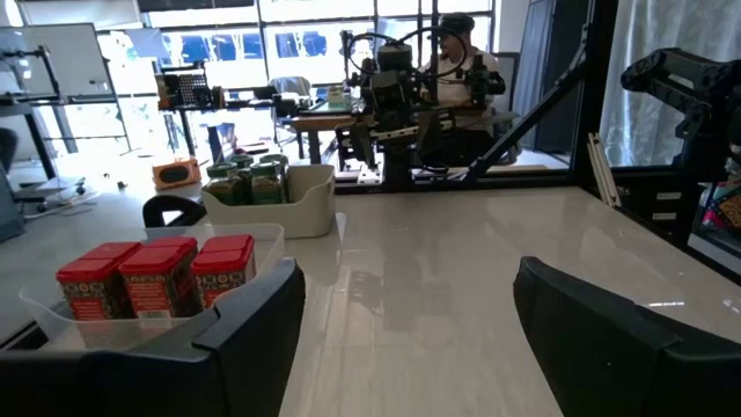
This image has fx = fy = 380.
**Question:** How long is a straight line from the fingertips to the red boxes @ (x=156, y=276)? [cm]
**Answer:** 27.4cm.

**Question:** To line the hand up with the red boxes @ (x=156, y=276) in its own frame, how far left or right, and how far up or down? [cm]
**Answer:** 18.9cm to the left / 9.8cm down.

